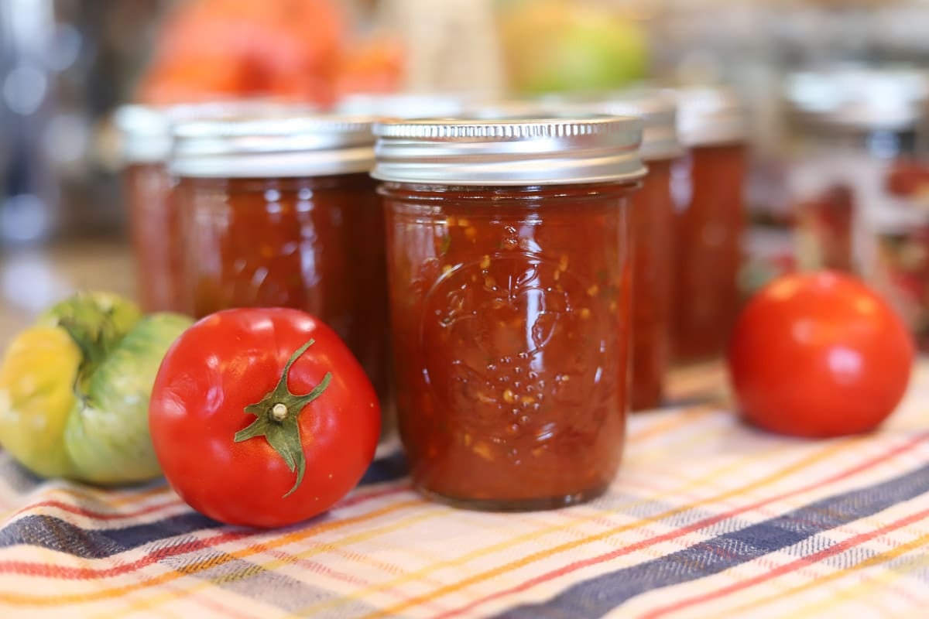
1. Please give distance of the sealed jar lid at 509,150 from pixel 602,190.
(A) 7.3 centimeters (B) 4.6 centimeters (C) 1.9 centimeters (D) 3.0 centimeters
(D)
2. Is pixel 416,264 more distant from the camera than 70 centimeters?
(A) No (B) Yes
(A)
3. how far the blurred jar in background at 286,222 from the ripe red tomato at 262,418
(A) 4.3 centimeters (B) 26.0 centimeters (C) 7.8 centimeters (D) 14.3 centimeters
(C)
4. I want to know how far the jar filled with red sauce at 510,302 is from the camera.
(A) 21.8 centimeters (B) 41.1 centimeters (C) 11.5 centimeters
(B)
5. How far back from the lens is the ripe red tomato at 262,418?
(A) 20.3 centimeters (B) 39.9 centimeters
(B)
